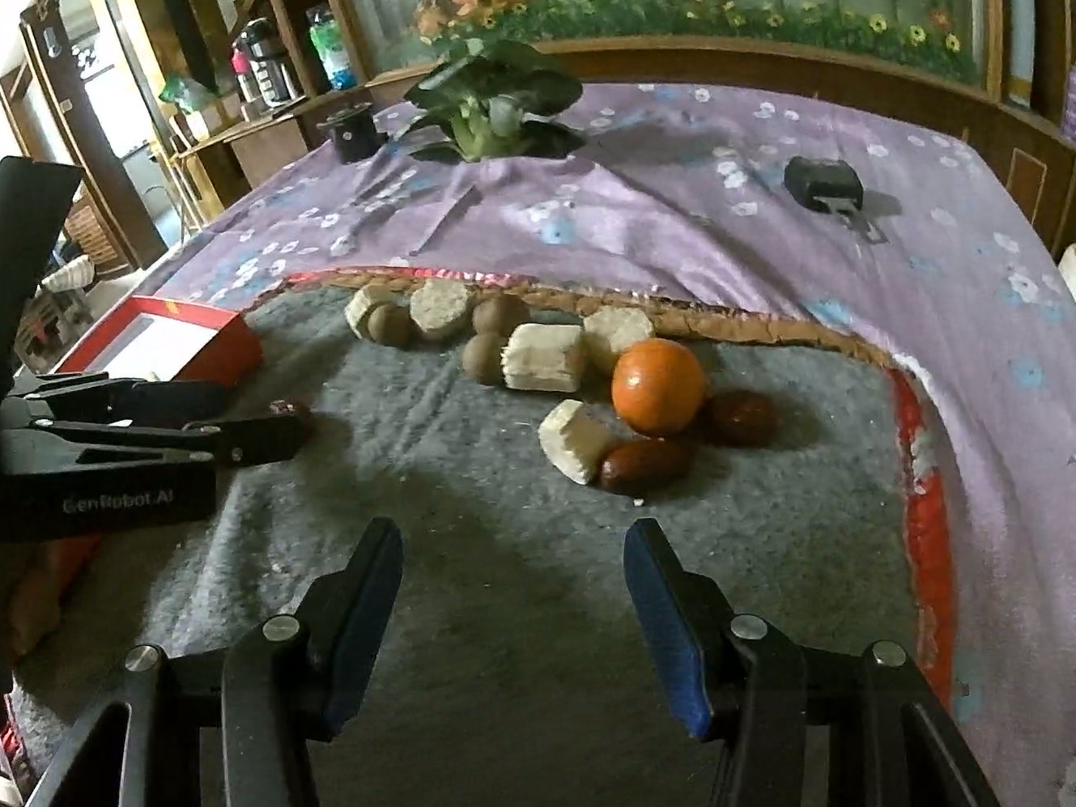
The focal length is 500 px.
1. Any idea how wide the orange at x=661, y=386 is? Use a full sentence.
Measured across, the orange at x=661, y=386 comes to 3.3 centimetres.
